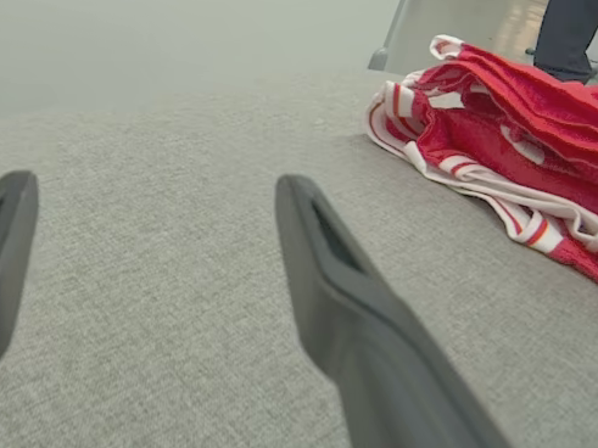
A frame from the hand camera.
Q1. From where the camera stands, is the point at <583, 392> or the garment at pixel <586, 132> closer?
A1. Looks like the point at <583, 392>.

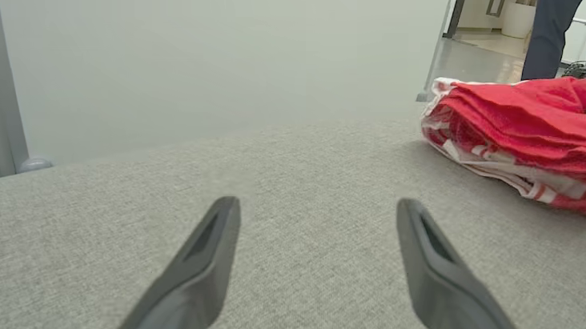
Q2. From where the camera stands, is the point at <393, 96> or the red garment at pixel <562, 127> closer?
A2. Looks like the red garment at pixel <562, 127>.

